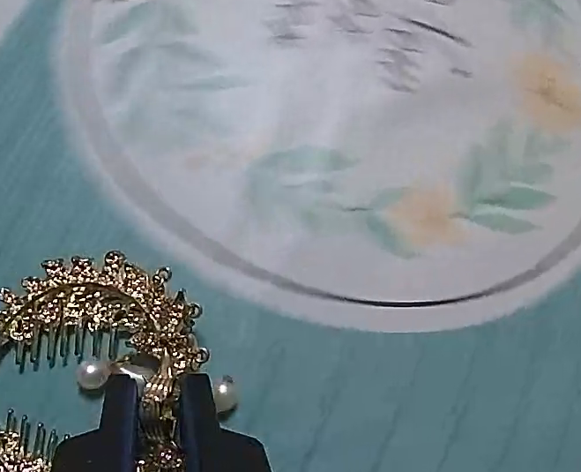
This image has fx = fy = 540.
the point at (280, 419) or the point at (445, 65) nearer to camera
Answer: The point at (280, 419).
I need the actual distance from the point at (70, 343) to the point at (78, 228), not the on-screen one.
Answer: 0.033 m.
Quick check: how far is the point at (292, 423) from the point at (280, 419)?
Answer: 0.003 m.
How far from the camera would you say the point at (175, 124) is?
Answer: 0.154 m.
The point at (70, 343) — depth?
Answer: 0.131 m.
Judge whether the point at (292, 423) lies more than 0.2 m away from the camera.
Answer: Nope.
